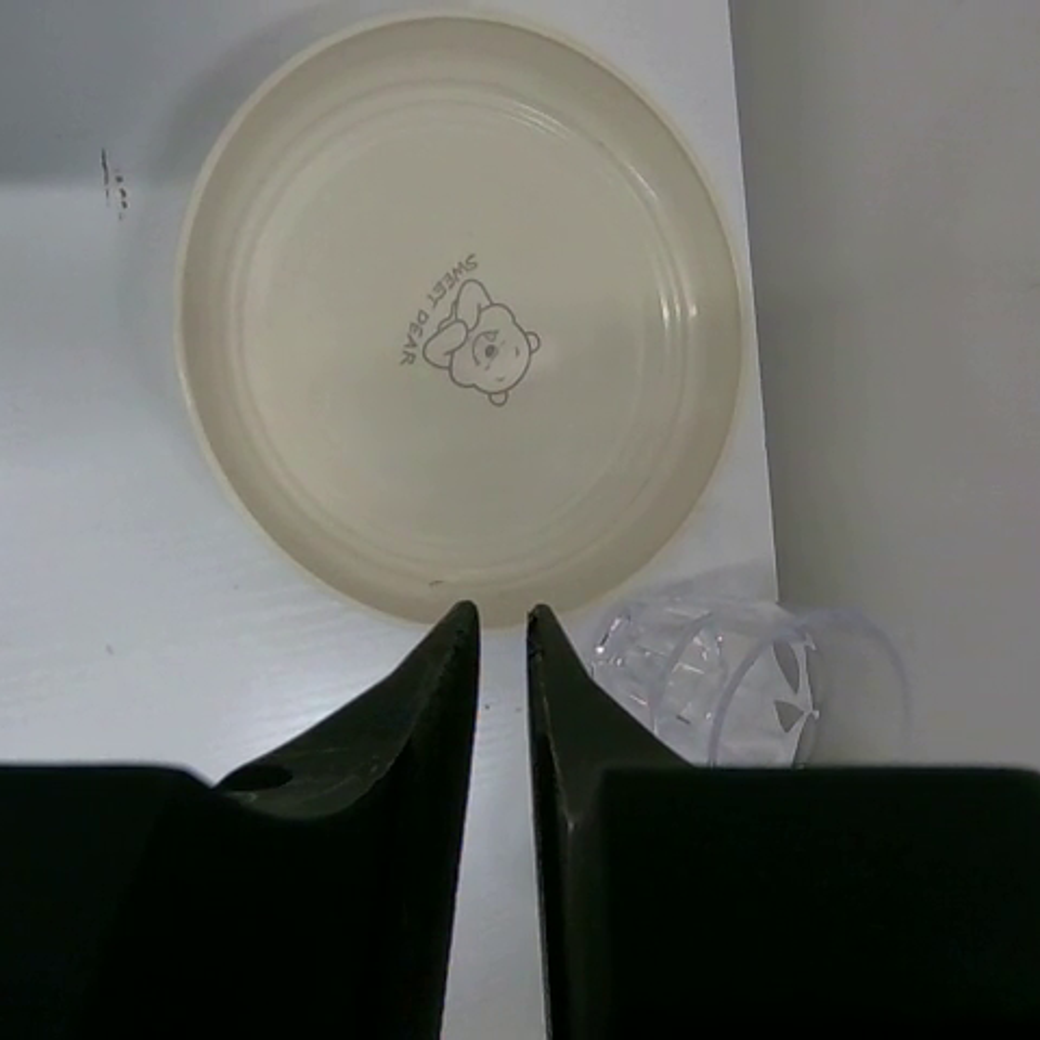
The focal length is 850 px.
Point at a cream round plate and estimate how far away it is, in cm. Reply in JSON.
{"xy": [460, 280], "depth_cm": 29.0}
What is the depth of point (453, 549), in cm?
30.1
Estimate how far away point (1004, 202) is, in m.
0.276
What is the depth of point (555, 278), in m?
0.305
